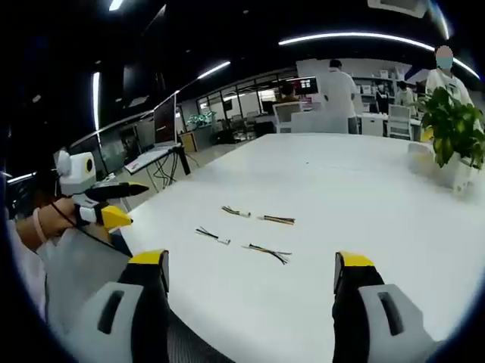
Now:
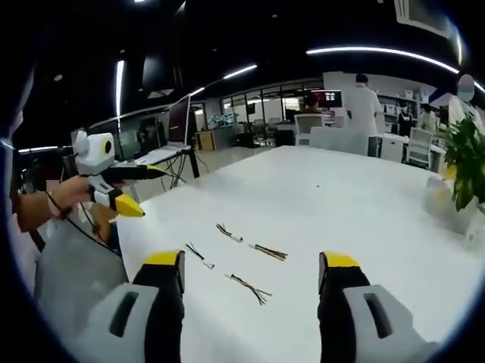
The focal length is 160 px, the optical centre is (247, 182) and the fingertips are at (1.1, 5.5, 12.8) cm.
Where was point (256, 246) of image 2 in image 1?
[265, 217]
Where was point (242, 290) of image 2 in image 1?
[262, 256]
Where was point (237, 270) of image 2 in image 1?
[253, 240]
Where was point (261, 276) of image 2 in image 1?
[276, 240]
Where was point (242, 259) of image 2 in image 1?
[254, 230]
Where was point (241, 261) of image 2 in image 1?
[254, 232]
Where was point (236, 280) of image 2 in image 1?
[254, 248]
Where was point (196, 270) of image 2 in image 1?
[213, 247]
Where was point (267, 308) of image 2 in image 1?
[291, 266]
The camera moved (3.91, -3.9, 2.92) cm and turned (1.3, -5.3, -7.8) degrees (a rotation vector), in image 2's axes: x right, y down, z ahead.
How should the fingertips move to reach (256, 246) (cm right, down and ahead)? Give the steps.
Match in image 1: (265, 217)
Lens distortion: too large to triangulate
Depth by eye: about 30.4 cm
Right of the camera: about 1.7 cm
Down from the camera: about 12.8 cm
From the fingertips = (right, down, depth) - fingertips = (1.7, 12.8, 30.4) - (1.1, 5.5, 12.8) = (0.6, 7.3, 17.6) cm
Between the fingers? no
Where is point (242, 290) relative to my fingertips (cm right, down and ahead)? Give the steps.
Match in image 1: (262, 256)
Lens distortion: too large to triangulate
Depth by eye: about 21.2 cm
Right of the camera: about -0.9 cm
Down from the camera: about 17.2 cm
From the fingertips = (right, down, depth) - fingertips = (-0.9, 17.2, 21.2) - (1.1, 5.5, 12.8) = (-2.0, 11.7, 8.4) cm
Between the fingers? no
